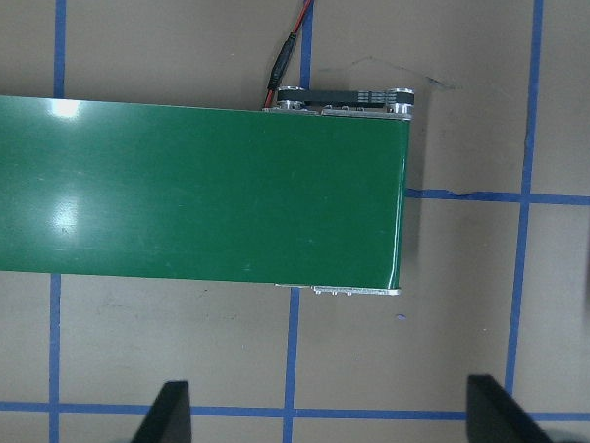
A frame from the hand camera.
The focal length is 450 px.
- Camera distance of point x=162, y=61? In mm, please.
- 446 millimeters
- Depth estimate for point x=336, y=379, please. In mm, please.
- 484 millimeters
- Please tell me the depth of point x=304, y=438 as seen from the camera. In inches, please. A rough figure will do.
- 19 inches
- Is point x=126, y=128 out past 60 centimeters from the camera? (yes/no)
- no
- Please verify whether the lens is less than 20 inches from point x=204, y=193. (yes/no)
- yes
